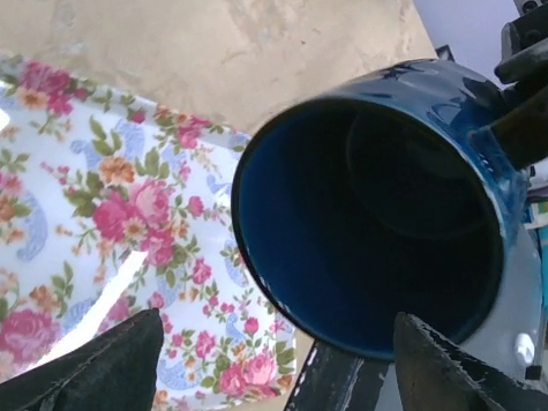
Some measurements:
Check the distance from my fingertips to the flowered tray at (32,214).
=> 20.4 centimetres
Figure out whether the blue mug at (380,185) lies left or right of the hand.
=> Right
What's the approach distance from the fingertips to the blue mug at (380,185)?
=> 8.3 centimetres
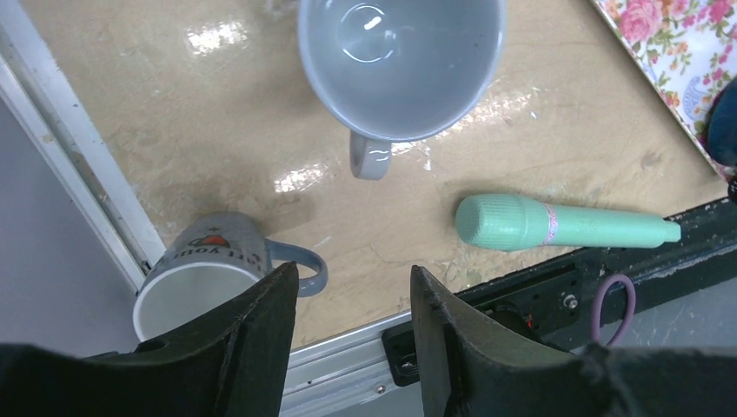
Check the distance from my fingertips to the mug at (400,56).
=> 13.1 centimetres
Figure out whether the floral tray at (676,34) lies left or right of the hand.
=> Right
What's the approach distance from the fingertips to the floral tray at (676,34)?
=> 20.3 centimetres
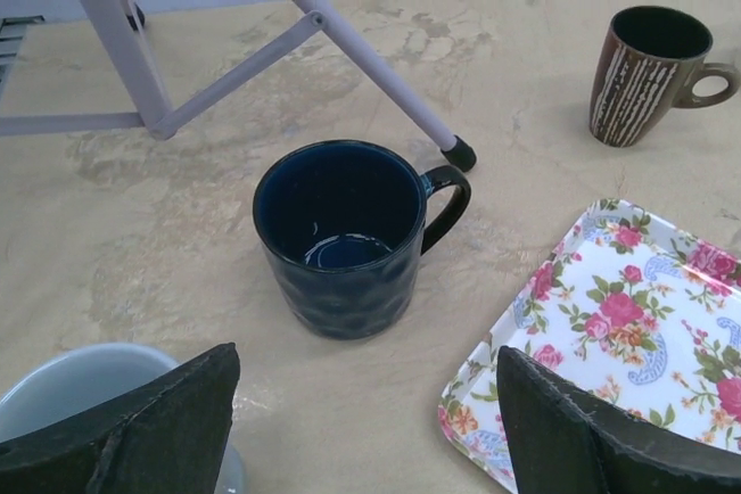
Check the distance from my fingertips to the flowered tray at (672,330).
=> 23.5 centimetres
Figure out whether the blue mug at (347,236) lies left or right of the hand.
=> Left
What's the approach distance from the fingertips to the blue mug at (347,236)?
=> 15.4 centimetres
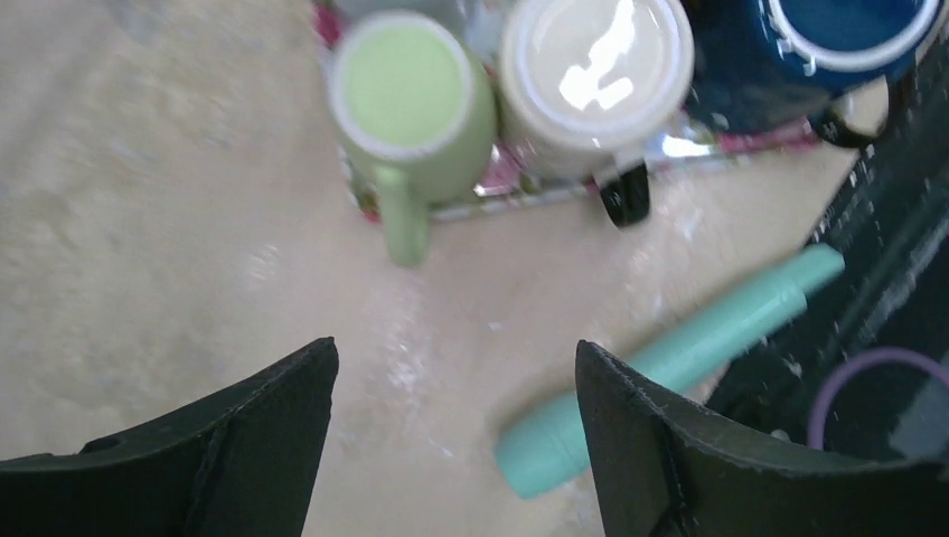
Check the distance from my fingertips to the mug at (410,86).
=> 10.8 centimetres
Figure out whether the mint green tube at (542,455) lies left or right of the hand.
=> Right
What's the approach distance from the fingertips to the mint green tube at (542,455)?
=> 2.2 centimetres
